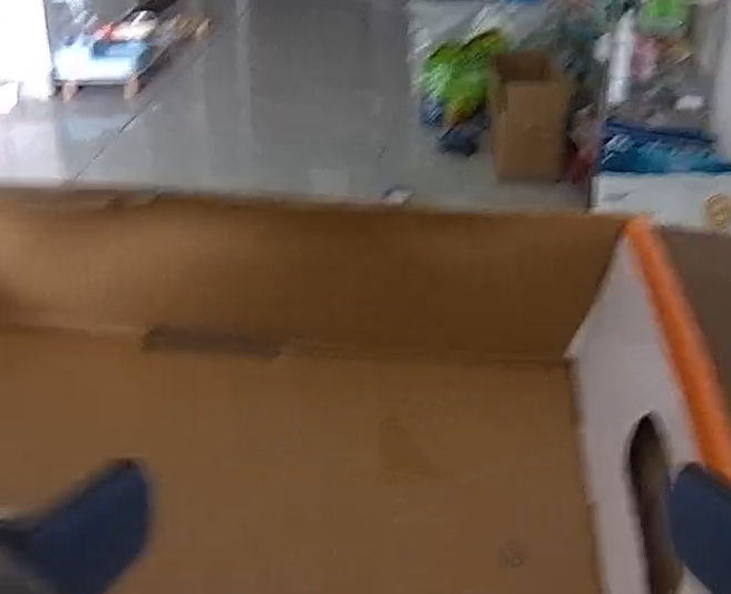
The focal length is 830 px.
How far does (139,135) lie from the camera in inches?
97.17

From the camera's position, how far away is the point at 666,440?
0.726 feet

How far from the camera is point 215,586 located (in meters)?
0.244

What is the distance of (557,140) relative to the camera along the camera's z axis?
2.036 meters

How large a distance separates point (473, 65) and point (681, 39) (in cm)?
73.3

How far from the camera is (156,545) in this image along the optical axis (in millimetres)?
257

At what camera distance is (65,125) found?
8.337 feet

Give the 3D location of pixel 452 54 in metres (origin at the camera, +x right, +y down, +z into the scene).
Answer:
(0.249, -0.702, 2.325)

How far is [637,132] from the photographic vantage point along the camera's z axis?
173.7 cm

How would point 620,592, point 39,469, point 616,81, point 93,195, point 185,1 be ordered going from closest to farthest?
point 620,592 → point 39,469 → point 93,195 → point 616,81 → point 185,1

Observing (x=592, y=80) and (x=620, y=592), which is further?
(x=592, y=80)

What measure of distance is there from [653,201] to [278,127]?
4.396 ft

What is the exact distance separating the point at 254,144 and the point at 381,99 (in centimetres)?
51.1

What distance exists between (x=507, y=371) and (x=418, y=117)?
7.460 feet

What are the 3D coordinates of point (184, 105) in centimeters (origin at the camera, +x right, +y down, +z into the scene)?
(-60.1, -62.7, 264.6)

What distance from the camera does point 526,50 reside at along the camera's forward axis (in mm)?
2365

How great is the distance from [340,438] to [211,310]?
0.079 meters

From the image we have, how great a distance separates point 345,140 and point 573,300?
214.9 centimetres

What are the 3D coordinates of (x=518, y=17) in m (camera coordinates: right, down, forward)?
(0.465, -0.859, 2.423)

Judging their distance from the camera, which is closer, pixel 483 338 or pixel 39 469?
pixel 39 469

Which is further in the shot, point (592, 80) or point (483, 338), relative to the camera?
point (592, 80)

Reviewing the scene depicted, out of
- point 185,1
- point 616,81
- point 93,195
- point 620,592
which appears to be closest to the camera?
point 620,592

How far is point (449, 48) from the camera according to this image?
2.345m
